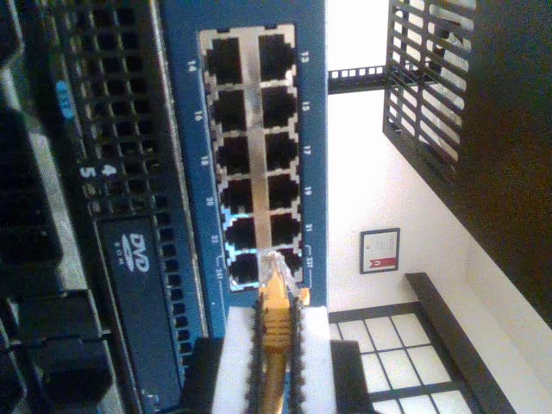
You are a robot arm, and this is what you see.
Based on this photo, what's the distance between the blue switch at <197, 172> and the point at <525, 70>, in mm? 240 mm
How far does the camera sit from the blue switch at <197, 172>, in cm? 15.3 cm
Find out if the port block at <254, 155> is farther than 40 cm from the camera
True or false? False
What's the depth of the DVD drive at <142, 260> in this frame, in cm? 15.3 cm
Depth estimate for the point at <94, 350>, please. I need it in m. 0.167 m
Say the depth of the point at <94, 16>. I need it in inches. 4.8 in
